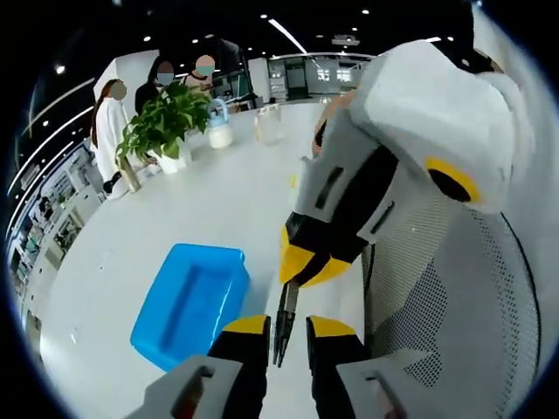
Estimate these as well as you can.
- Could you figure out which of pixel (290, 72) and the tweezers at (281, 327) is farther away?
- Pixel (290, 72).
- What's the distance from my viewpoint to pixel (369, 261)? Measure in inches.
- 10.4 in.
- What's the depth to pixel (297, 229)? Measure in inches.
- 4.6 in.
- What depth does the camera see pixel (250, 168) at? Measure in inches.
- 19.3 in.
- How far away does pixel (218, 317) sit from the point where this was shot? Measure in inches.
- 6.4 in.
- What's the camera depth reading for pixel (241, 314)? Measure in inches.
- 8.4 in.
